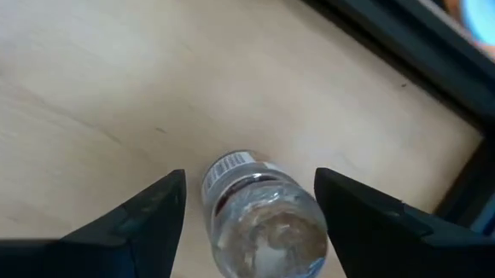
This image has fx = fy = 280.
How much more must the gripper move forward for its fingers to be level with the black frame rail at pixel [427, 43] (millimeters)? 42 mm
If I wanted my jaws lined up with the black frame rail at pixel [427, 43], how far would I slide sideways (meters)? Right by 0.086 m
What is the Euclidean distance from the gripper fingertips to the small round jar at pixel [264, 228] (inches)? 1.0 in
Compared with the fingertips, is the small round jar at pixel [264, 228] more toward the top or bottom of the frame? Bottom
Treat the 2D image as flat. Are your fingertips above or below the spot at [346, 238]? Above
